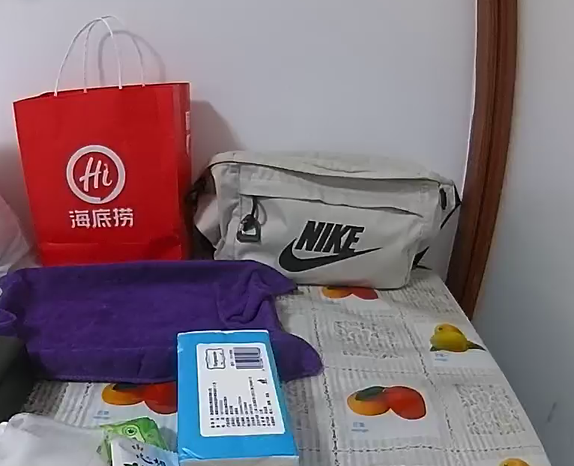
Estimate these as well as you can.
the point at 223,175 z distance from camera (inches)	25
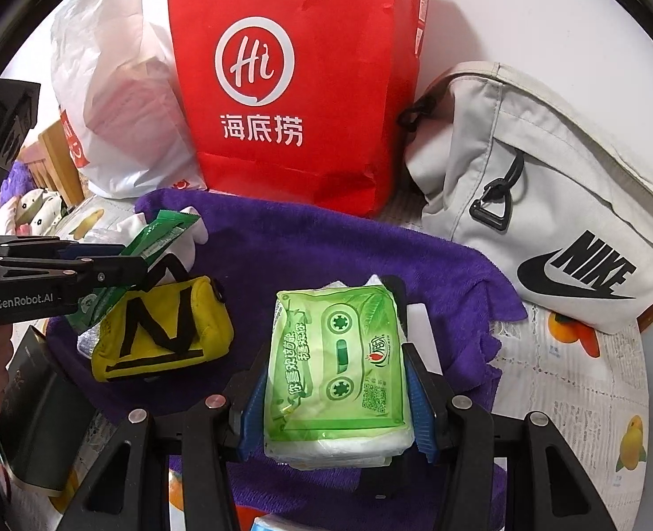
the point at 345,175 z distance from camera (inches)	9
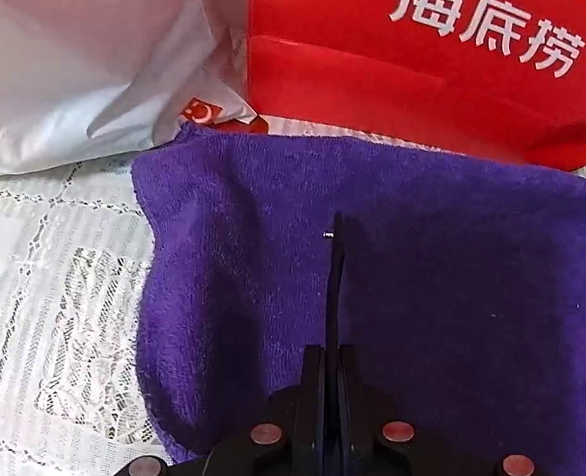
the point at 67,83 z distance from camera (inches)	5
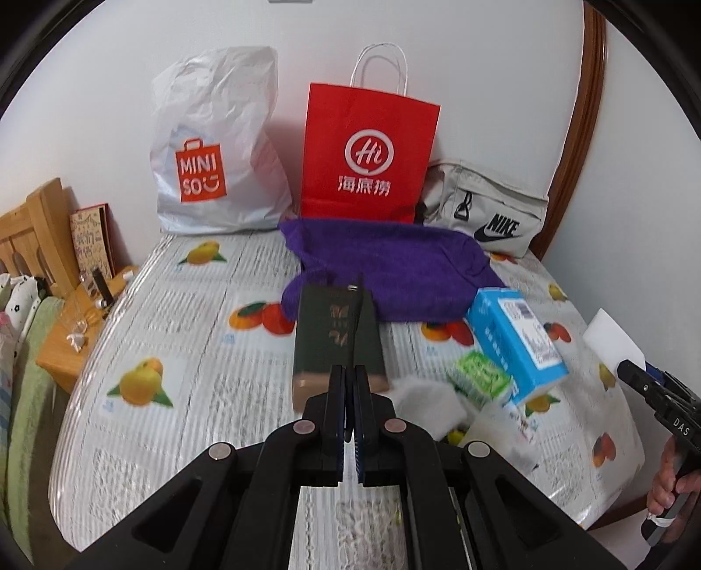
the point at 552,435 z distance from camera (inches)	9
